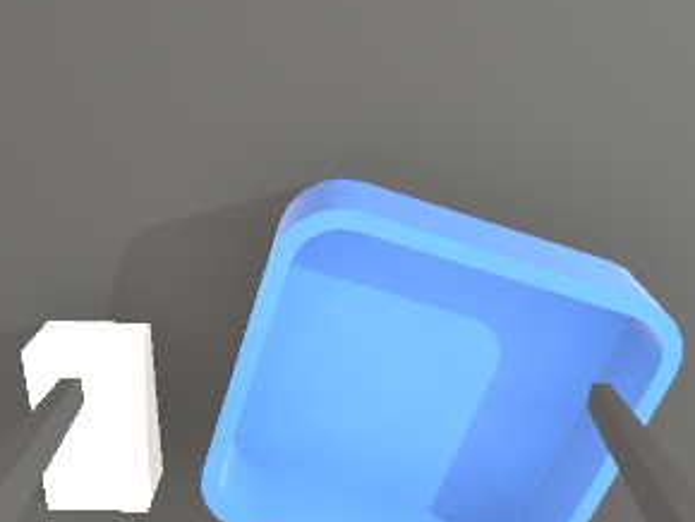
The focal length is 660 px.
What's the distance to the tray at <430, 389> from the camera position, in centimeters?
25.0cm
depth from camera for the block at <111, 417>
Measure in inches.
9.2in
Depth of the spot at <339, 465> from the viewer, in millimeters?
264mm
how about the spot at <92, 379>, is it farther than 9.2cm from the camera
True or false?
True
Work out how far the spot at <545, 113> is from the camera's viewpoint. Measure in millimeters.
211mm
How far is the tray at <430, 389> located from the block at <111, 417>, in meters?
0.114m
